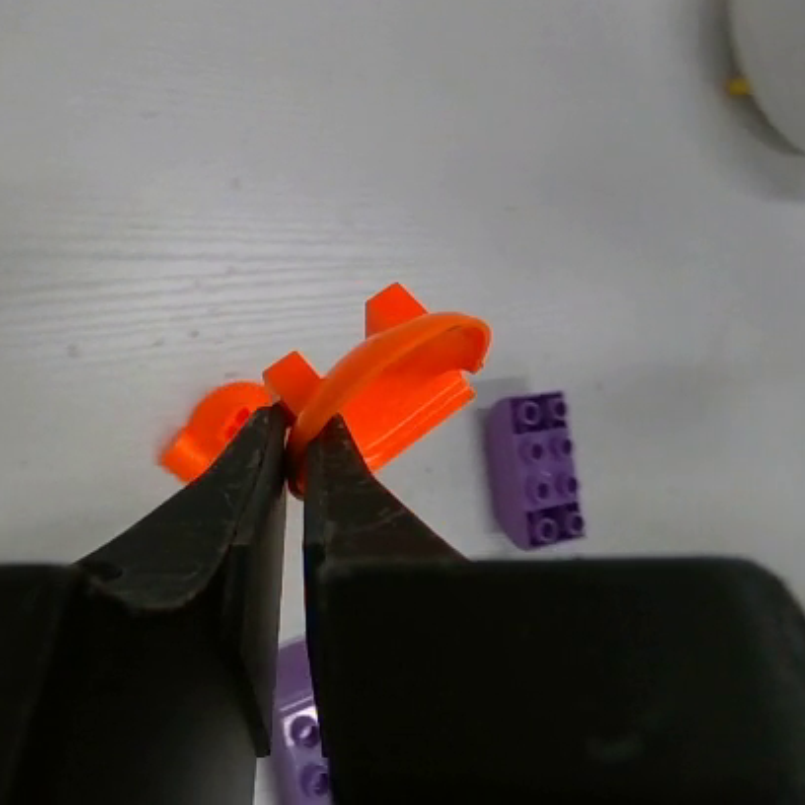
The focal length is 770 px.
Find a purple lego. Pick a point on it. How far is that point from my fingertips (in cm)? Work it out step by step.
Where the fingertips would meet: pixel (294, 427), depth ≈ 14.9 cm
Purple lego: pixel (527, 429), depth ≈ 32.2 cm
Ahead = object depth − fingertip depth = 32.2 − 14.9 = 17.3 cm
Right of the fingertips ≈ 9.0 cm
Down from the fingertips ≈ 2.0 cm
Distance = √(ahead² + right² + down²) = √(17.3² + 9.0² + 2.0²) = 19.6 cm
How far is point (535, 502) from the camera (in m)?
0.312
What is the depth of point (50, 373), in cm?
25.8
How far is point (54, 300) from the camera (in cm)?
26.2
